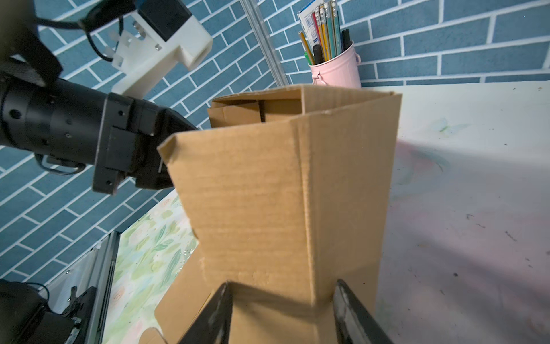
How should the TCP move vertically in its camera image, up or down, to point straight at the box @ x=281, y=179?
up
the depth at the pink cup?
roughly 38.8 cm
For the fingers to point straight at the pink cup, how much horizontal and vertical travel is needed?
right by 12.0 cm, up by 9.3 cm
